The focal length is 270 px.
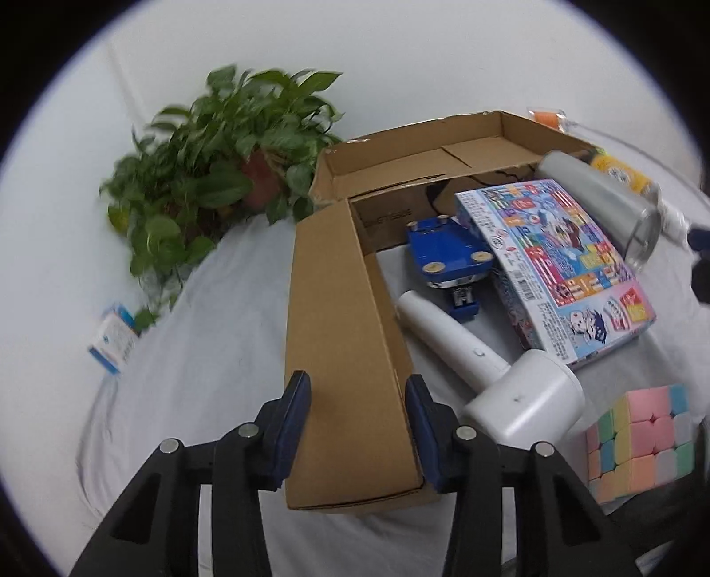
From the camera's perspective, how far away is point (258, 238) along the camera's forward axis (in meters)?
0.478

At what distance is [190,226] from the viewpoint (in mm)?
520

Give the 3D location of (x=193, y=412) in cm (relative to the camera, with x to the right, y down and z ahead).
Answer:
(-17.4, 11.4, 23.8)

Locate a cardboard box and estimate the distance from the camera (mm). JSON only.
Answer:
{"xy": [391, 156], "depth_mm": 549}

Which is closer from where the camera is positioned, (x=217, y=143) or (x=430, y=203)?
(x=430, y=203)

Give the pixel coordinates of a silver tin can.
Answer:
(608,204)

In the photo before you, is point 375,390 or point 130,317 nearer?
point 375,390

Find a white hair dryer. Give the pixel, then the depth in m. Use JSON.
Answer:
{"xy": [497, 382], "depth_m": 0.129}

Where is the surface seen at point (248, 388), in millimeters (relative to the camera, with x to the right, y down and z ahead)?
(-104, 80, 241)

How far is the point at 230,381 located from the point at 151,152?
585 millimetres

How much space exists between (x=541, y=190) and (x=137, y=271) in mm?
704

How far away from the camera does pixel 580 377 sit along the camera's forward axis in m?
0.146

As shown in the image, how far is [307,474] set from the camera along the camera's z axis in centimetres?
9.4

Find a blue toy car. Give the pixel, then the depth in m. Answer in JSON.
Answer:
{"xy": [448, 253], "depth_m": 0.204}

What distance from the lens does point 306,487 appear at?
9.0 centimetres

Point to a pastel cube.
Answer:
(639,440)

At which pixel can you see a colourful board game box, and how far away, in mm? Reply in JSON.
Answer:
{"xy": [555, 266], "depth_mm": 165}

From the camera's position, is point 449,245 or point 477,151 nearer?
point 449,245

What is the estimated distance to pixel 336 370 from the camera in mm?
128

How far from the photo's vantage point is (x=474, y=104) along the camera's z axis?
0.554 m

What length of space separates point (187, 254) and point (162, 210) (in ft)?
0.451

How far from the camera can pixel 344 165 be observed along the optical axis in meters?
0.559

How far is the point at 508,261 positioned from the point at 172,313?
1.605 feet
